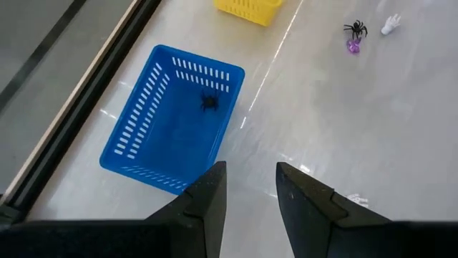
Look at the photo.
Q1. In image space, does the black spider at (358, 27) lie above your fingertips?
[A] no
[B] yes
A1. [B] yes

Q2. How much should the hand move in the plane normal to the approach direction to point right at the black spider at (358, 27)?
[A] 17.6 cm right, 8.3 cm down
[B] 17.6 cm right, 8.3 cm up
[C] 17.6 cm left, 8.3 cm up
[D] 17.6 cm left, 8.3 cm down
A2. [B] 17.6 cm right, 8.3 cm up

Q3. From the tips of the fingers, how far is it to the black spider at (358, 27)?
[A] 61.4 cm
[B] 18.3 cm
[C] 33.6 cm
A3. [C] 33.6 cm

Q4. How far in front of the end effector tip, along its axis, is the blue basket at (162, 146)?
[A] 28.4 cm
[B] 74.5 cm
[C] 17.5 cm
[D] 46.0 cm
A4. [C] 17.5 cm

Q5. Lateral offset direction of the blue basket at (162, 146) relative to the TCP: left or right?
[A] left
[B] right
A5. [A] left

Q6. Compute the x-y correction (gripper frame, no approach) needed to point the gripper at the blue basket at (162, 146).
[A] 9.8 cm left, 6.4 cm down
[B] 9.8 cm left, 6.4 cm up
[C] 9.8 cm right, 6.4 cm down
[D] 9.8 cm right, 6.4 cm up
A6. [A] 9.8 cm left, 6.4 cm down

